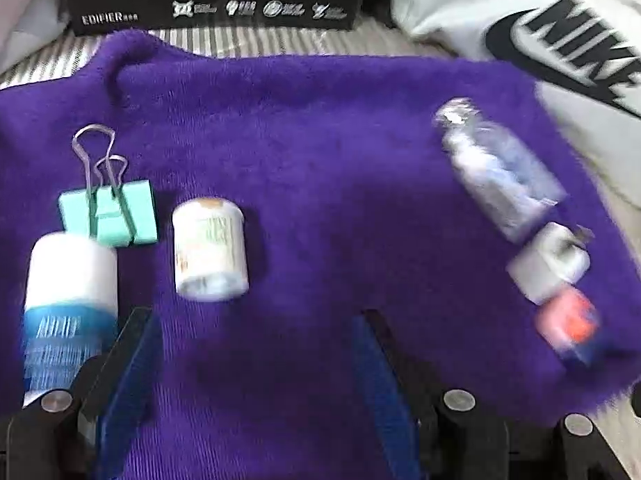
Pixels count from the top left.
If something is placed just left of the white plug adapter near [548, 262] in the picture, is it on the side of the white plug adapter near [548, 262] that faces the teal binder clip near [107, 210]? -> yes
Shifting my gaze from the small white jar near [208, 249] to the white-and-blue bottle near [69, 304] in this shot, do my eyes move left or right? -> left
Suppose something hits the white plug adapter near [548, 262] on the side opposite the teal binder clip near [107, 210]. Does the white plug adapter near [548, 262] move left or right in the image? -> left
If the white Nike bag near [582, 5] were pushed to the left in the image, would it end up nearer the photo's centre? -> yes
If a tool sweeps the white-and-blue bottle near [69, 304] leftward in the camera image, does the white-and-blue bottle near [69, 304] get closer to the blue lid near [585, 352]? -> no
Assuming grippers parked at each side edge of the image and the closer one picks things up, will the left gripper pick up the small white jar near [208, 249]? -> yes
